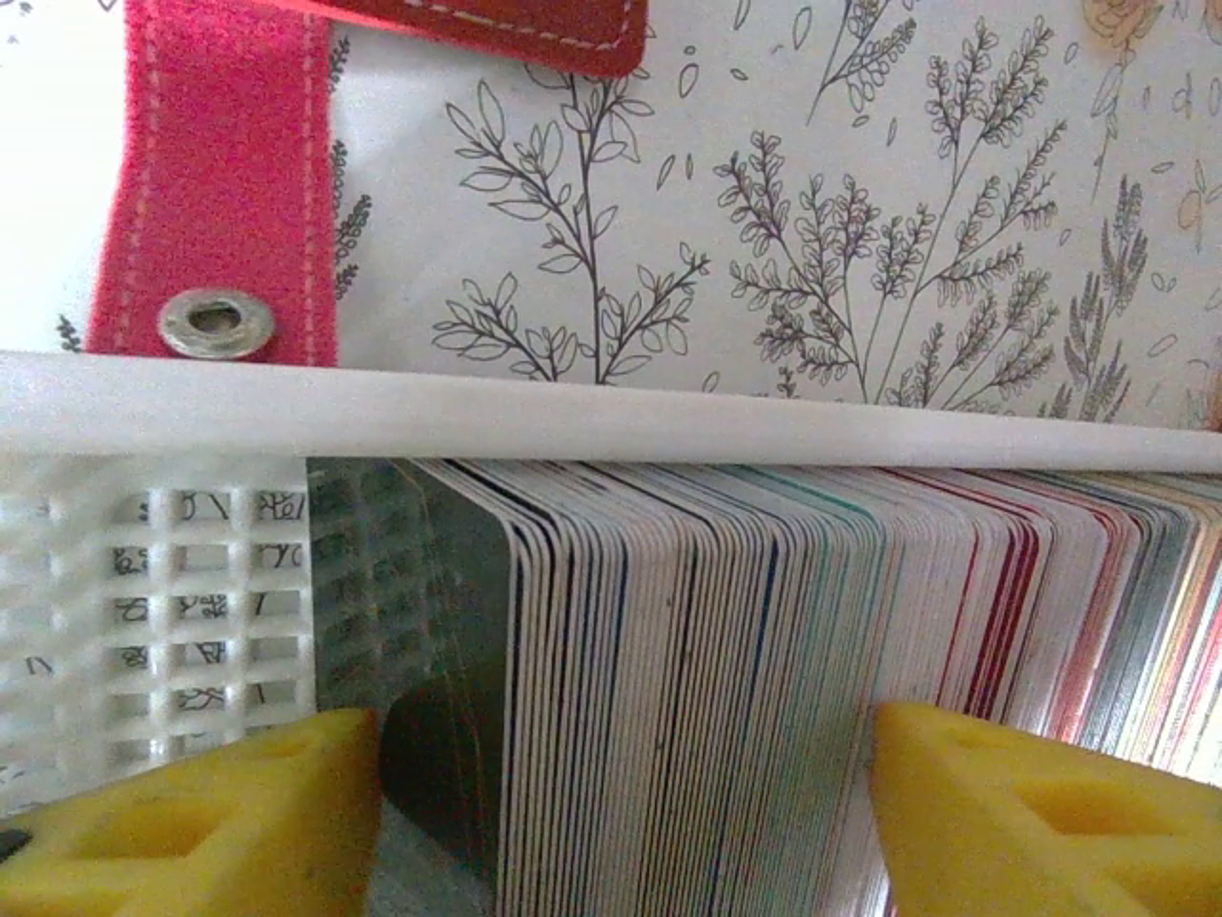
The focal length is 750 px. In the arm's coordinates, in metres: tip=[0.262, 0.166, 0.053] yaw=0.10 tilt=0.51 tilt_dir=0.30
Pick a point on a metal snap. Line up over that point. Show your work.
Metal snap: at (201, 323)
Going straight down, the gripper lands at: (626, 742)
Error right in the picture ~ -0.037 m
Error up in the picture ~ 0.051 m
Picture right, in the arm's axes = (cos(yaw), sin(yaw)) = (cos(0.10), sin(0.10)) = (0.995, 0.100)
Picture up, in the arm's axes = (-sin(yaw), cos(yaw)) = (-0.100, 0.995)
Move = error right * picture right + error up * picture up = -0.037 * (0.995, 0.100) + 0.051 * (-0.100, 0.995) = (-0.042, 0.047) m
Target = tip + move = (0.262, 0.166) + (-0.042, 0.047) = (0.220, 0.213) m
Distance to move = sqrt((-0.042)**2 + 0.047**2) = 0.063 m
Lined up already (within 0.02 m)? 0.063 >= 0.02, so no
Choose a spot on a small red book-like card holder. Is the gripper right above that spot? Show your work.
Small red book-like card holder: at (583, 37)
Going straight down, the gripper lands at: (626, 742)
Error right in the picture ~ 0.014 m (measured in the arm's xy plane; from this camera angle, the point appears left of the landing spot)
Error up in the picture ~ 0.084 m
Picture right, in the arm's axes = (cos(yaw), sin(yaw)) = (cos(0.10), sin(0.10)) = (0.995, 0.100)
Picture up, in the arm's axes = (-sin(yaw), cos(yaw)) = (-0.100, 0.995)
Move = error right * picture right + error up * picture up = 0.014 * (0.995, 0.100) + 0.084 * (-0.100, 0.995) = (0.006, 0.085) m
Target = tip + move = (0.262, 0.166) + (0.006, 0.085) = (0.268, 0.251) m
Distance to move = sqrt(0.006**2 + 0.085**2) = 0.085 m
Lined up (within 0.02 m)? 0.085 >= 0.02, so no
